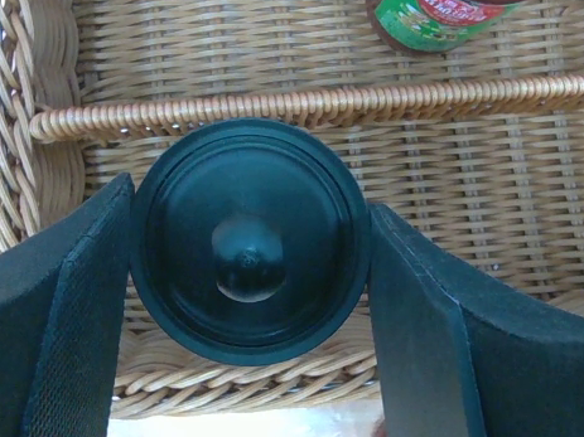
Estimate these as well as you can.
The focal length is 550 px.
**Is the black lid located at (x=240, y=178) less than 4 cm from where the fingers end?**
Yes.

